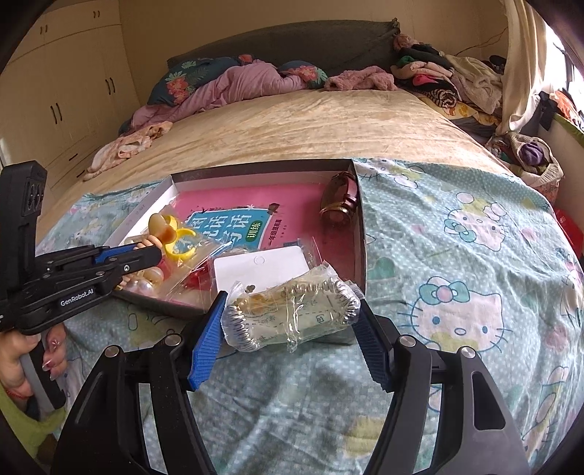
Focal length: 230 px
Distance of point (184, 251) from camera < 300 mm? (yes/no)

Yes.

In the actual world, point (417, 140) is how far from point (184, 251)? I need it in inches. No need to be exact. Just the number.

20

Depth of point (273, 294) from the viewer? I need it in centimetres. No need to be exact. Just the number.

11

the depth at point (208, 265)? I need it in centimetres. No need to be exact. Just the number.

20

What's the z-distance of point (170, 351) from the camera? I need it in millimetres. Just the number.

66

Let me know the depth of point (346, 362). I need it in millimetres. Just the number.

134

